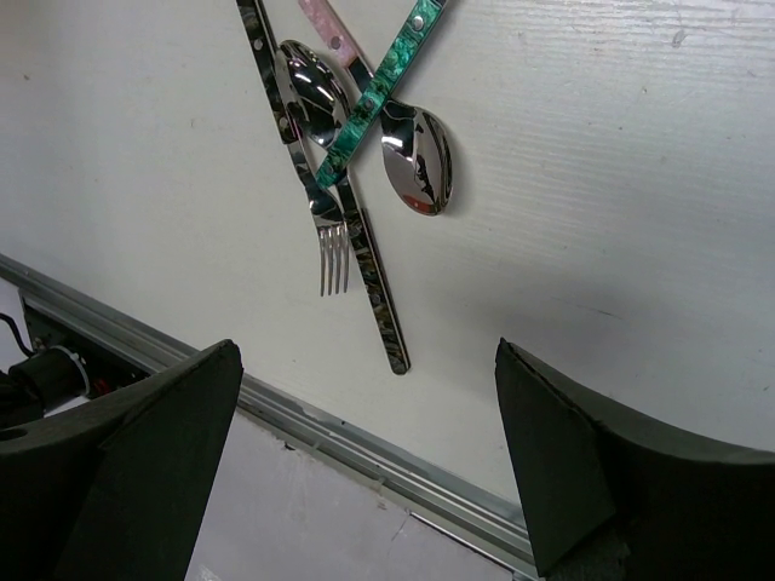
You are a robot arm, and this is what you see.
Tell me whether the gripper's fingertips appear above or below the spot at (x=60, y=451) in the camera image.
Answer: above
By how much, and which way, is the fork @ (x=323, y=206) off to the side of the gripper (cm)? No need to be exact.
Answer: left by 4 cm
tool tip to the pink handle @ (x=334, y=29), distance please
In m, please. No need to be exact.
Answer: 0.19 m
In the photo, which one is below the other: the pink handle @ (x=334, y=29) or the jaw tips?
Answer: the jaw tips
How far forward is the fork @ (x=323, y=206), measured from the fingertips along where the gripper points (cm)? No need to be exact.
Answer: 16 cm
